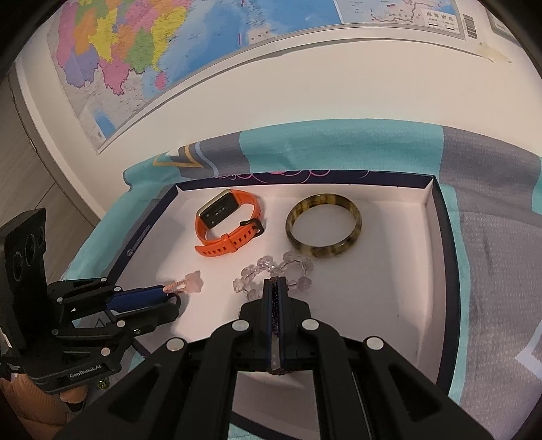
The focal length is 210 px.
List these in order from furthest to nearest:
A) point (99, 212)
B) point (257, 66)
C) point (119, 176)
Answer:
point (99, 212), point (119, 176), point (257, 66)

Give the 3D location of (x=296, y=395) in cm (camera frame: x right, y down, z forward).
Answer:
(1.4, 9.4, 9.3)

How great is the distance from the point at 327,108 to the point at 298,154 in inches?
2.68

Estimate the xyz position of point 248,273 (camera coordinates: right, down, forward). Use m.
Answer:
(-0.019, 0.031, 0.157)

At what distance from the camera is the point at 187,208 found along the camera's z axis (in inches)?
9.94

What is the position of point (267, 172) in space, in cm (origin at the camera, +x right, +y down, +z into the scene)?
(-0.5, -5.9, 19.2)

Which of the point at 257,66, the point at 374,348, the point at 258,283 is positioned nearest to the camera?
the point at 374,348

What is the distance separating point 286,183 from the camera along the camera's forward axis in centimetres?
19.2

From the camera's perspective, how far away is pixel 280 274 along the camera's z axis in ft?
0.487

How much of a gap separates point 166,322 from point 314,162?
0.231 meters

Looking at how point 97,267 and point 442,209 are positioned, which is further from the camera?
point 97,267

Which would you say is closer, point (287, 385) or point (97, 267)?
point (287, 385)

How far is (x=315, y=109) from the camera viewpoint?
8.13 inches

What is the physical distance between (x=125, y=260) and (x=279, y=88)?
0.895 ft

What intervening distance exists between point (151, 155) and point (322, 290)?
1.505 feet

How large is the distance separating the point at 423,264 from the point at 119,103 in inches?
22.13

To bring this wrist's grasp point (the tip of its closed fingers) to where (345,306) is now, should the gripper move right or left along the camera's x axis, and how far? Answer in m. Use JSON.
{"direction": "right", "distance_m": 0.045}

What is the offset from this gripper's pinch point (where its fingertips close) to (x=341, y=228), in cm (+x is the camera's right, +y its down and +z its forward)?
(5.4, -4.1, 2.9)

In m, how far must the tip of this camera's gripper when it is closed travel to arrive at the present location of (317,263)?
0.039

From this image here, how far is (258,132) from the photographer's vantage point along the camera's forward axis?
0.815 feet

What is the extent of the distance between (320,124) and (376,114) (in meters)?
0.066

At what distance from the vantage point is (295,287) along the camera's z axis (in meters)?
0.139

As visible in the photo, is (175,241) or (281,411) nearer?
(281,411)

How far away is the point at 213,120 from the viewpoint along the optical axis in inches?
10.68

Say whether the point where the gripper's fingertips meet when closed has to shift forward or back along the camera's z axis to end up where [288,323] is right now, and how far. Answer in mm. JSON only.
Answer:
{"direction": "back", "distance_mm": 48}

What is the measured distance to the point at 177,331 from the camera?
0.144 meters

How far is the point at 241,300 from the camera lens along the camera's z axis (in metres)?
0.147
